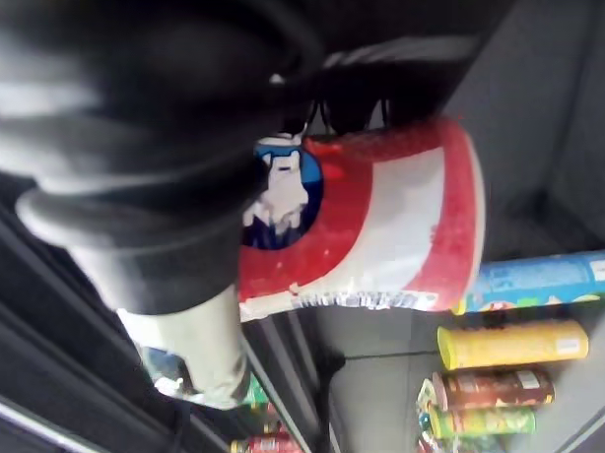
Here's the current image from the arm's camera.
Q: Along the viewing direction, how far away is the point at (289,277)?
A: Roughly 8.5 cm.
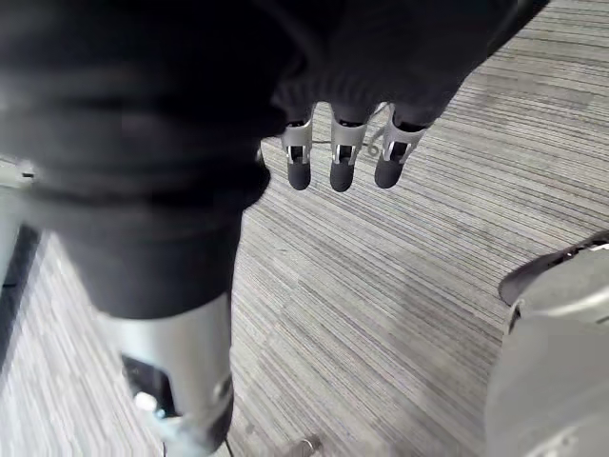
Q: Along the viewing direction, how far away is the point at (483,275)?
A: Roughly 51.3 cm.
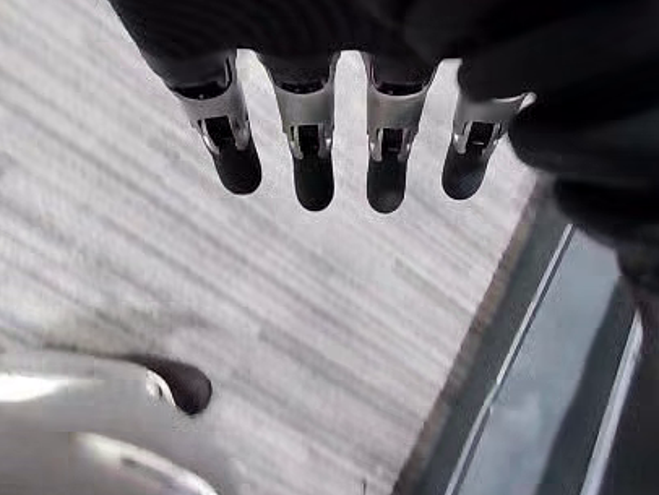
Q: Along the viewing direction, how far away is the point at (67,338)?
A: Roughly 53.8 cm.
